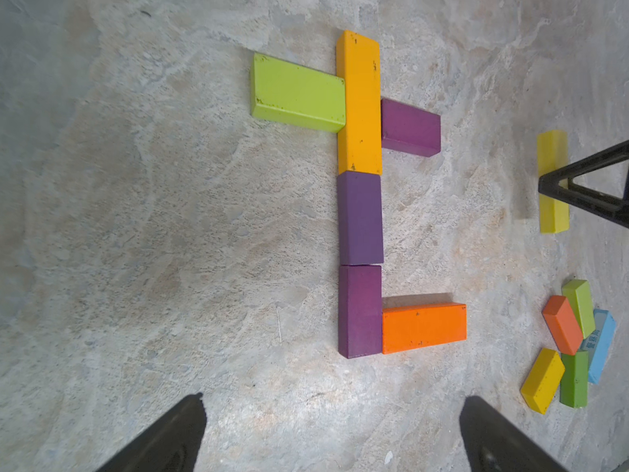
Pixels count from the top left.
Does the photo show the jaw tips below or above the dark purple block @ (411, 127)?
Below.
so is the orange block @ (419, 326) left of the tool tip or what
No.
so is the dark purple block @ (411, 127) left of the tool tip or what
No.
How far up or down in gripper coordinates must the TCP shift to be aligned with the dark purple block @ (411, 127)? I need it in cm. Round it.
Up: 7 centimetres.
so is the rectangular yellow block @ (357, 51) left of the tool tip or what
No.
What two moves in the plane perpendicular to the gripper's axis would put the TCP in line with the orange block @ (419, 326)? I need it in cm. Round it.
Right: 6 centimetres; down: 5 centimetres.
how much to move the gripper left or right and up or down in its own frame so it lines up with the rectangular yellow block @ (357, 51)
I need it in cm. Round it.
Right: 2 centimetres; up: 12 centimetres.
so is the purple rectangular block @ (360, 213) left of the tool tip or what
No.
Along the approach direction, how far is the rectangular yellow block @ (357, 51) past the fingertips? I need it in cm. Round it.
16 centimetres.
